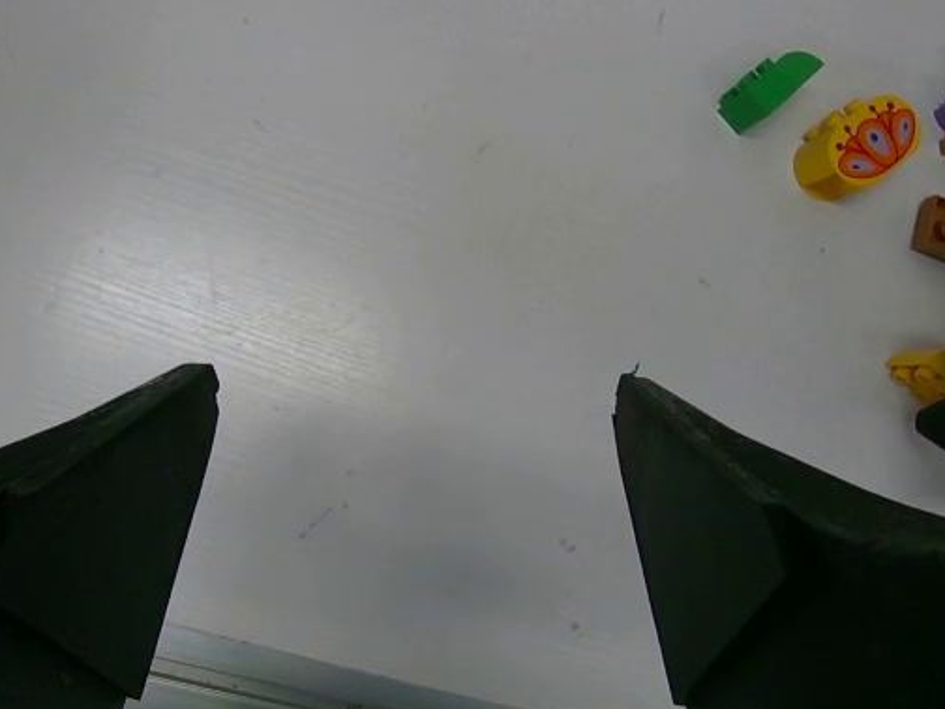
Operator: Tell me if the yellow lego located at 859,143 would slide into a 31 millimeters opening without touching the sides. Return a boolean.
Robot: False
